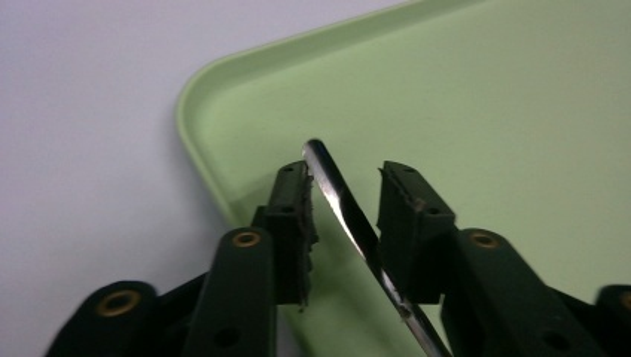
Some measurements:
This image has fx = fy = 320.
Tell me the depth offset from the handle @ <350, 216> to pixel <514, 54>. Report lengths in mm. Digits only.
Answer:
104
How far is pixel <110, 222> located from the handle @ <350, 216>, in mm? Digits only.
Answer:
88
What is the depth value of pixel <512, 94>, in mm? Digits only.
Answer:
179
Compute the depth of pixel <110, 222> in camera coordinates. Report lengths in mm. Digits only.
Answer:
117
please estimate depth for pixel <6, 101>
Report lengths in mm. Digits only.
Answer:
135
Let me know the depth of pixel <457, 158>. Report lengths in mm. Digits only.
Answer:
151
